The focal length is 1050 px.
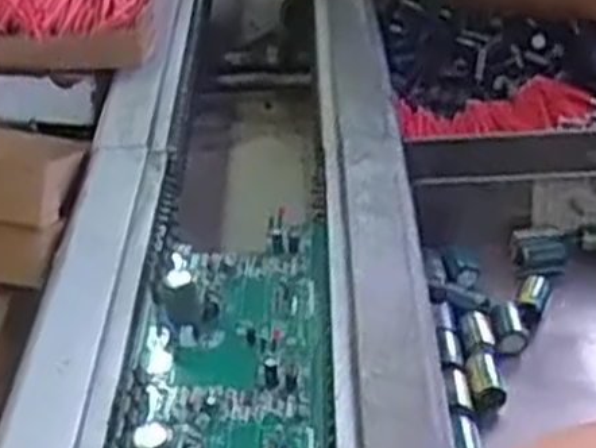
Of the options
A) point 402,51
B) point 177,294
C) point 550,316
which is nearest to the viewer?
point 177,294

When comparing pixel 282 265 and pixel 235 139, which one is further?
pixel 235 139

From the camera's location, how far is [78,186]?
0.64 meters

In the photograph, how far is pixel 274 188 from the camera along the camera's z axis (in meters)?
0.89

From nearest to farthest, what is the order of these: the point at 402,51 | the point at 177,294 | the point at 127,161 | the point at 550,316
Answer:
1. the point at 177,294
2. the point at 550,316
3. the point at 127,161
4. the point at 402,51

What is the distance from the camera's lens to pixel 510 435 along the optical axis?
1.758 feet

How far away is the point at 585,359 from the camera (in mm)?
571

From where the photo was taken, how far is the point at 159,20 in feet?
2.68

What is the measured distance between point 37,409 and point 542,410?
0.26 meters

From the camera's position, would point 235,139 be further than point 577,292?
Yes

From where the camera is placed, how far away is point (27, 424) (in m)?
0.46

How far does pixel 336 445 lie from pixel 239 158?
1.481ft

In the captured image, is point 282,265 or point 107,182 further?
point 107,182

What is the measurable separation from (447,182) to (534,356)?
12.0cm

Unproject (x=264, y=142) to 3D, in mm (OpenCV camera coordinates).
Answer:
(-28, -68, 881)

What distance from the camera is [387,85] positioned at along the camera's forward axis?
737 millimetres

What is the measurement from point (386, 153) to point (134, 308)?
201mm

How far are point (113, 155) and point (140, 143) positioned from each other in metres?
0.02

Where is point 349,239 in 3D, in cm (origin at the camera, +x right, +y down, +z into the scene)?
(2.8, 0.8, 57.1)

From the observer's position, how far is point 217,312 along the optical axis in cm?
53.9

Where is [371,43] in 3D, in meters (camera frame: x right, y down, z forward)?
(0.055, -0.135, 0.792)

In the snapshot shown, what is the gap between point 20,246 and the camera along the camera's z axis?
573 mm

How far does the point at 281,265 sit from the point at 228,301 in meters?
0.04
